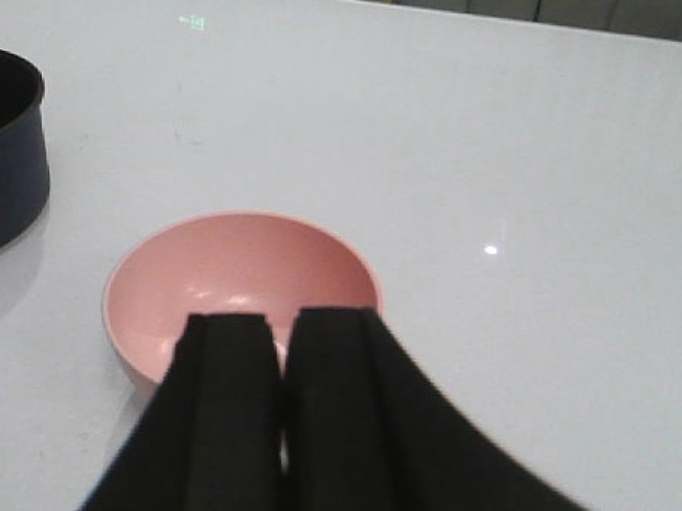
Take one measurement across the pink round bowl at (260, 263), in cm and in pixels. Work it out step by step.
Physical size ≈ 13.5 cm
Edge pixels: (104, 321), (362, 260)
Size in the image = √((362 - 104)² + (321 - 260)²) = 265 px
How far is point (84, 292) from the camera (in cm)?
44.0
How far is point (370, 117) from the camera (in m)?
0.645
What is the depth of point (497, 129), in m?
0.630
